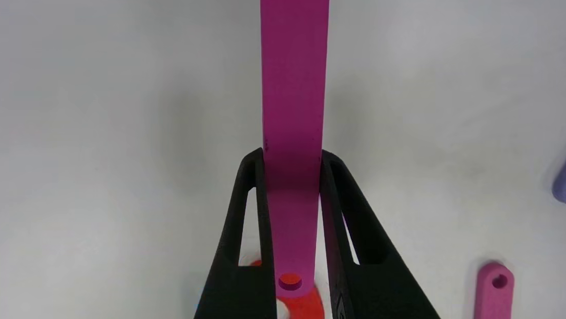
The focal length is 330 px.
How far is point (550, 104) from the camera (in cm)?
18.0
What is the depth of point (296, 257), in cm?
13.1
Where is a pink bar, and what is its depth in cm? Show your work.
Position in the image: (294, 95)
Edges: (263, 157), (320, 157)
Size in pixels = 320 − 263 = 57 px
True size ≈ 2.0 cm
Distance from the camera = focal length × true size / size in pixels = 330 × 2.0 / 57 = 11.6 cm
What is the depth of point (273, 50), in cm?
10.2
